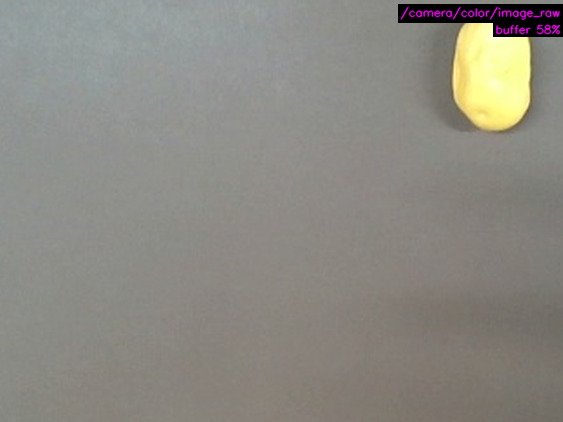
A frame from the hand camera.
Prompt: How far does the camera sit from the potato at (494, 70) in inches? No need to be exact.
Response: 20 inches, roughly.

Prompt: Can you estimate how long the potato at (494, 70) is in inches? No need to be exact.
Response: I'd guess 4 inches.

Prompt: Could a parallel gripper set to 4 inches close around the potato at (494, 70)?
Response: yes

